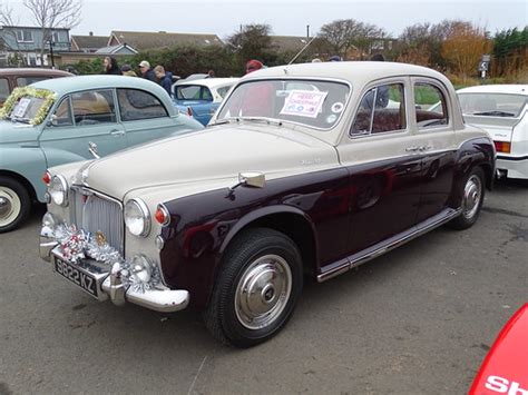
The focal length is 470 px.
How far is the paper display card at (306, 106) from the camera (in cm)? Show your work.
Edge pixels: (279, 113), (327, 93)
Physical size ~ 41.4 cm
Size in pixels = sqrt((327 - 279)**2 + (113 - 93)**2) = 52 px
Distance = focal length * physical size / size in pixels = 470 * 41.4 / 52 = 374.2 cm
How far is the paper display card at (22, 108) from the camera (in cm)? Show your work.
Edge pixels: (25, 98), (16, 118)
Physical size ~ 27.6 cm
Size in pixels = sqrt((25 - 16)**2 + (118 - 98)**2) = 22 px
Distance = focal length * physical size / size in pixels = 470 * 27.6 / 22 = 589.6 cm
